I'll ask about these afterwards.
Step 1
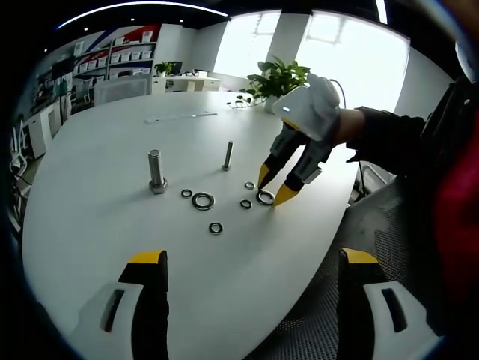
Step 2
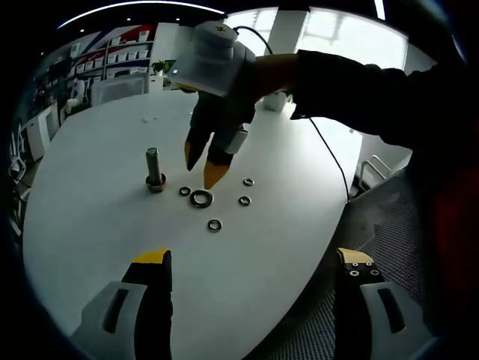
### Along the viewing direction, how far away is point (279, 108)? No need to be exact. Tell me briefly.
Its depth is about 87 centimetres.

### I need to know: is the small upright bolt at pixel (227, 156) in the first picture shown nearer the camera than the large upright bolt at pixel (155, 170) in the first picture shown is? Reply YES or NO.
NO

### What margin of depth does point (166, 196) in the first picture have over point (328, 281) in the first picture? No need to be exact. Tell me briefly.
Estimated 5 centimetres.

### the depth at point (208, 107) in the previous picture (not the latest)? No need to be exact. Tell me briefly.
Close to 68 centimetres.

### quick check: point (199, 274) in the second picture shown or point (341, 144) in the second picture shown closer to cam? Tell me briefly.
Should be point (199, 274) in the second picture shown.

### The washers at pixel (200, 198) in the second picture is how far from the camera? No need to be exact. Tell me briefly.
That's 23 centimetres.

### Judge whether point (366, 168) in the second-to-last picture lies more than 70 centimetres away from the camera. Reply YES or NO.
YES

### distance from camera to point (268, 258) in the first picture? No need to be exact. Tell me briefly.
I'd say 19 centimetres.

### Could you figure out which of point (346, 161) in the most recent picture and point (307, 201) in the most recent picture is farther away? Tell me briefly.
Point (346, 161) in the most recent picture is the more distant one.

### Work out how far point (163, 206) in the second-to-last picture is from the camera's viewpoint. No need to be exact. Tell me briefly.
Its depth is about 20 centimetres.

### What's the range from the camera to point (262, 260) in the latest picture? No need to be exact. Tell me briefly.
Its depth is about 18 centimetres.

